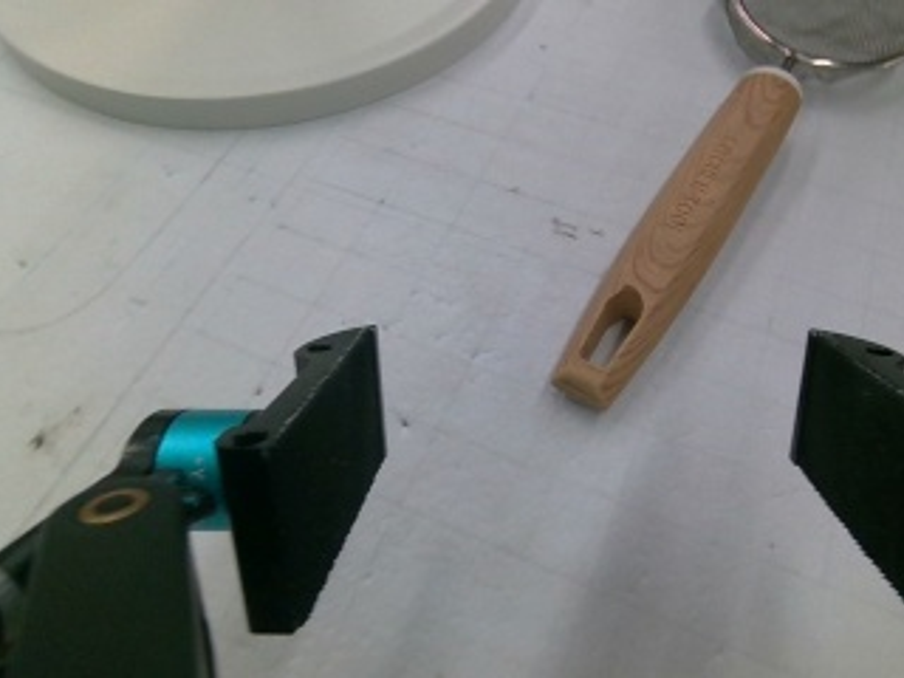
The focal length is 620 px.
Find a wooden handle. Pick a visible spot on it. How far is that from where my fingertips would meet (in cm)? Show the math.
Where the fingertips would meet: at (583, 379), depth ≈ 11.4 cm
Wooden handle: at (679, 235), depth ≈ 16.3 cm
Ahead = object depth − fingertip depth = 16.3 − 11.4 = 4.9 cm
Right of the fingertips ≈ 3.0 cm
Down from the fingertips ≈ -3.5 cm
Straight-line distance = √(ahead² + right² + down²) = √(4.9² + 3.0² + (-3.5)²) = 6.7 cm
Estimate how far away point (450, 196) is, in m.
0.191
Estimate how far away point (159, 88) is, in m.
0.196
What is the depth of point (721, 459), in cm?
15.2
